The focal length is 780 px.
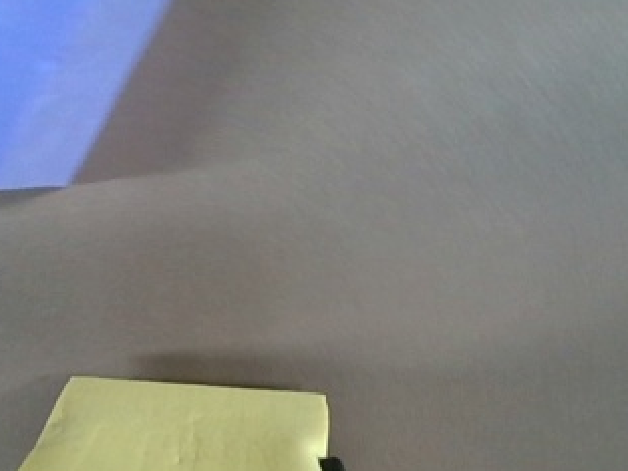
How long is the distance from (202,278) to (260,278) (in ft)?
0.050

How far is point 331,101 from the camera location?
0.201 metres

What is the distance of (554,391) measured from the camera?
210 millimetres

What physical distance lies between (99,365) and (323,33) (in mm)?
104

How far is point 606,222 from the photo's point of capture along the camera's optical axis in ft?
0.682

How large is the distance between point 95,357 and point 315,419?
2.67 inches

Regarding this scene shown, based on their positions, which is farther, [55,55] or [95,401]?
[95,401]

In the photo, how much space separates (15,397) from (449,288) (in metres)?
0.118

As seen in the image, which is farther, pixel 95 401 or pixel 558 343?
pixel 558 343

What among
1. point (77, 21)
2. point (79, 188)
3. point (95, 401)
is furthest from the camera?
point (79, 188)

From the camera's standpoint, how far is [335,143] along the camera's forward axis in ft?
0.662

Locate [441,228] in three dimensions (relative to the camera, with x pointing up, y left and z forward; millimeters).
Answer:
(2, -32, 205)

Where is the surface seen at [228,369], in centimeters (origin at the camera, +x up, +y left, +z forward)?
(-3.5, 2.3, 20.4)

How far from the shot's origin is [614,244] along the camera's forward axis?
208mm

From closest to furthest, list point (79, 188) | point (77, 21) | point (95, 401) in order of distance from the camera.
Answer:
point (77, 21) < point (95, 401) < point (79, 188)

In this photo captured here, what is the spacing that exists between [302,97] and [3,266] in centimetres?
9.0

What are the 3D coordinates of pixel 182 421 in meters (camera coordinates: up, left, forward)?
(-0.038, 0.027, 0.158)

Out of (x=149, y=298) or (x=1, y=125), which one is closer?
(x=1, y=125)

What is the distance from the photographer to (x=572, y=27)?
0.668 feet

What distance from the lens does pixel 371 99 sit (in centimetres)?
20.2

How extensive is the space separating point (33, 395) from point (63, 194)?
0.054m

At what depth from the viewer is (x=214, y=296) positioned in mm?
203

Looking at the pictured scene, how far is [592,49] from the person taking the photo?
0.671 feet
